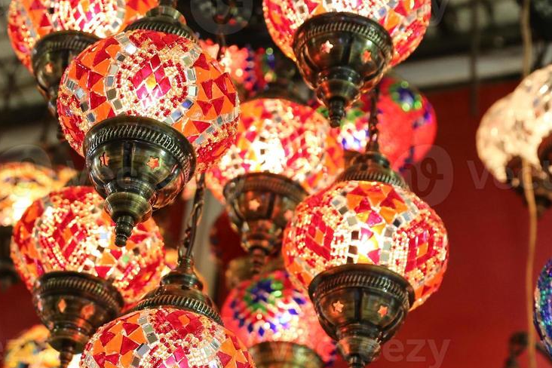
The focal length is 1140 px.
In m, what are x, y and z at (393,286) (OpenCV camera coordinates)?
(0.24, 0.21, 2.29)

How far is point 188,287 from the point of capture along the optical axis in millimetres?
2243

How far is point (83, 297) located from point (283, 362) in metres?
0.53

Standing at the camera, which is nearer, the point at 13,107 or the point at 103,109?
the point at 103,109

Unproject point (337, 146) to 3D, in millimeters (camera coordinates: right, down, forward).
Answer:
(159, -96, 2939)

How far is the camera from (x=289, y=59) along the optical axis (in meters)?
3.03

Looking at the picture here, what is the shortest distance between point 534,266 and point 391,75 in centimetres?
146

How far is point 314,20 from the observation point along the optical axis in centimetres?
247

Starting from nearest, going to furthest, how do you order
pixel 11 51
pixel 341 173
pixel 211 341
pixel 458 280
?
pixel 211 341 < pixel 341 173 < pixel 458 280 < pixel 11 51

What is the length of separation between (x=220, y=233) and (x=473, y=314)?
104cm

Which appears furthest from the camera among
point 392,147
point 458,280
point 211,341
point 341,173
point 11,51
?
point 11,51

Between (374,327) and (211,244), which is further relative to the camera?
(211,244)

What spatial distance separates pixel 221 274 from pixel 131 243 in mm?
2201

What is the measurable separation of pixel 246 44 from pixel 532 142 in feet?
2.77

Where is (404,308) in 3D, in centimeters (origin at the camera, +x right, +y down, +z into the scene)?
(26, 25, 233)

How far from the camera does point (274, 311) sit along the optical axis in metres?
2.78

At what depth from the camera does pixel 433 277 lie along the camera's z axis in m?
2.41

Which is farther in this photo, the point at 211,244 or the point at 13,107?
the point at 13,107

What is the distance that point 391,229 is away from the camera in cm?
232

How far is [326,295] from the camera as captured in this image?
7.55ft

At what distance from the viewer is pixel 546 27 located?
384 centimetres

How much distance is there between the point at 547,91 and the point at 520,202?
158 centimetres

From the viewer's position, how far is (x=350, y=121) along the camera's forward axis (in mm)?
3097
